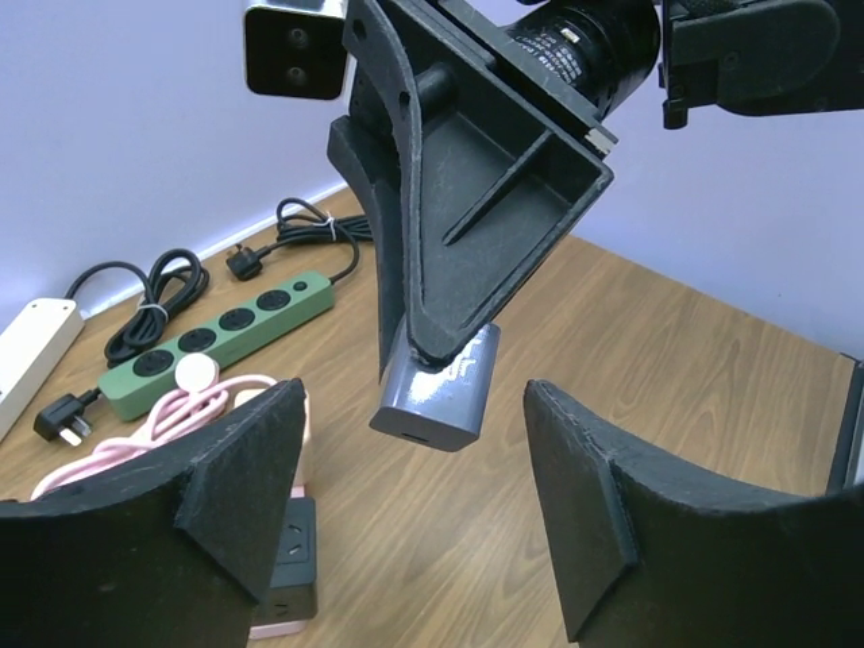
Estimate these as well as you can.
Prompt: Quick one: fingertip distance to the teal power strip at (x=137, y=384)? Use centimeters. A rough figure will do. Tell me briefly.
Response: approx 42 cm

